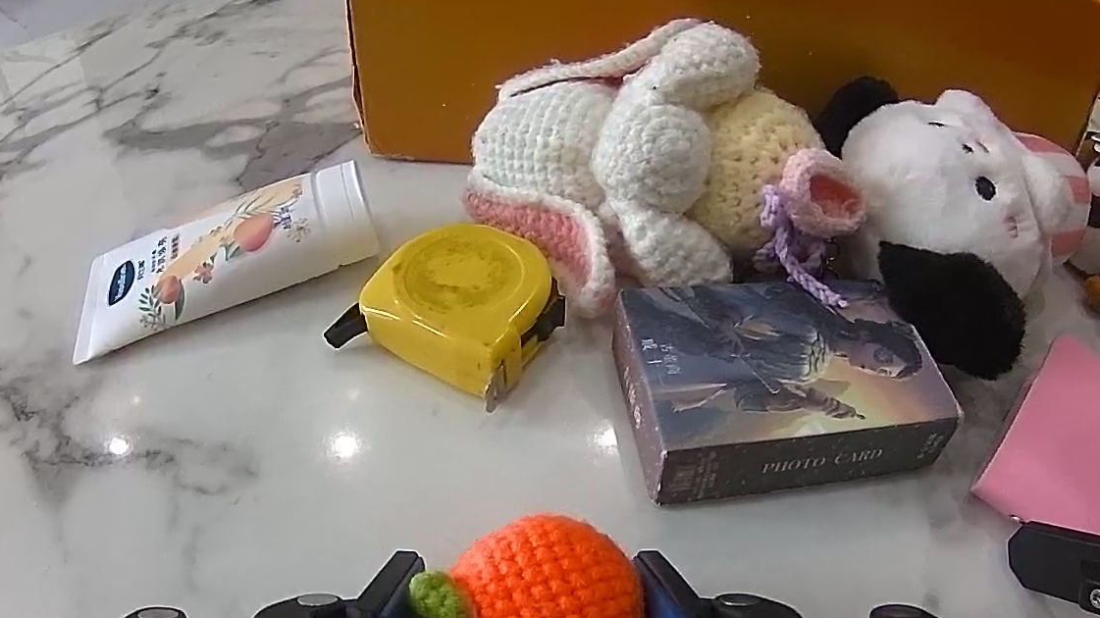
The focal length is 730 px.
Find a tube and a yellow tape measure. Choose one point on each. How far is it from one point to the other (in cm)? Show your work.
Tube: at (226, 260), depth ≈ 21.5 cm
Yellow tape measure: at (459, 300), depth ≈ 19.7 cm
Offset in the image plane ≈ 7.8 cm
Depth offset = 21.5 − 19.7 = 1.8 cm
Distance = √(offset in the image plane² + depth offset²) = √(7.8² + 1.8²) = 8.0 cm
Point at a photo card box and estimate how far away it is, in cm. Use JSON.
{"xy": [773, 389], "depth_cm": 16.8}
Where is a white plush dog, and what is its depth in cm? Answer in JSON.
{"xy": [961, 211], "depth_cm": 16.9}
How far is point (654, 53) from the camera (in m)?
0.203
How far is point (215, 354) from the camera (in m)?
0.214
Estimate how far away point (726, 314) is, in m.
0.184
